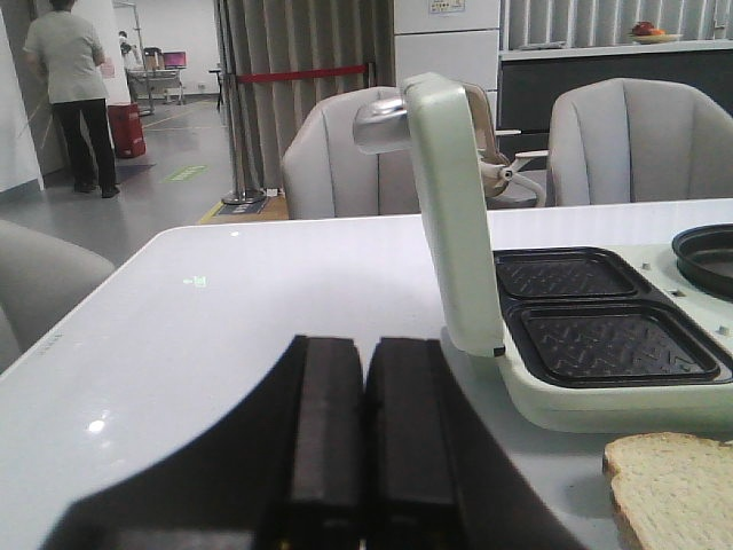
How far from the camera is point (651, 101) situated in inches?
49.28

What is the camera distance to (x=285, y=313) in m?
0.62

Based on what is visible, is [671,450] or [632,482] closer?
[632,482]

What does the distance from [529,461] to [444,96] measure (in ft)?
0.81

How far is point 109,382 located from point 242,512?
49.5 cm

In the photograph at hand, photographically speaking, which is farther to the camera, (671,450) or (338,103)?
(338,103)

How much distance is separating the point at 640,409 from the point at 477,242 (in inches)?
6.12

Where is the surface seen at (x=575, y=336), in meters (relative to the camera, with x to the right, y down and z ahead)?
(0.157, 0.064, 0.428)

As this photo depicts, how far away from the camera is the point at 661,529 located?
0.28m

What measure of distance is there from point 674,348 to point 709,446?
0.08 m

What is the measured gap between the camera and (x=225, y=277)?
2.357 ft

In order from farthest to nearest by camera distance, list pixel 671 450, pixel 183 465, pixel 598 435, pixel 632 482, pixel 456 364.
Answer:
pixel 456 364
pixel 598 435
pixel 671 450
pixel 632 482
pixel 183 465

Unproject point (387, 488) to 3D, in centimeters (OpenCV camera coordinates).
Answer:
(0.3, 3.1, 7.4)

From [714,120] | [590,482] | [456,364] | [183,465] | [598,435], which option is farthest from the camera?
[714,120]

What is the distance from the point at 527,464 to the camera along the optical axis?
1.245 feet

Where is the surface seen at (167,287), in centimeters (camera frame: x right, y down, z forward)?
(-24.6, 4.3, 69.9)

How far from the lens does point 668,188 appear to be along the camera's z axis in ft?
4.12

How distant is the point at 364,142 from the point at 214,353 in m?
0.28

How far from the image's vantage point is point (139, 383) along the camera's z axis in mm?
500

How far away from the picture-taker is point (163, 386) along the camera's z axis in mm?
493

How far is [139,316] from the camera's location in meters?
0.63

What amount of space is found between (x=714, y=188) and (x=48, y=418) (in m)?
1.27
